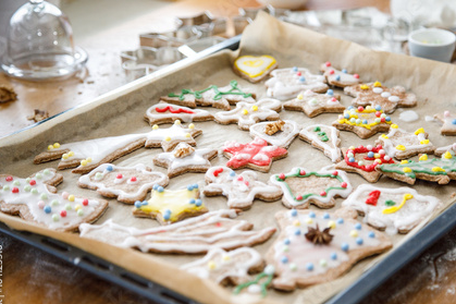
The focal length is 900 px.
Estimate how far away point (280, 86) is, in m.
0.922
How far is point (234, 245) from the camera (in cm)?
71.1
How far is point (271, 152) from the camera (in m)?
0.827
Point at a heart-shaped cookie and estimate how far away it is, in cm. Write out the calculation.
Position in the image: (255, 67)
Edges: (235, 69), (275, 64)
Size in the image = √((275 - 235)² + (69 - 64)²) = 40 px
Actual size ≈ 4.3 cm
Distance from the camera = focal length × actual size / size in the image = 900 × 4.3 / 40 = 96.8 cm
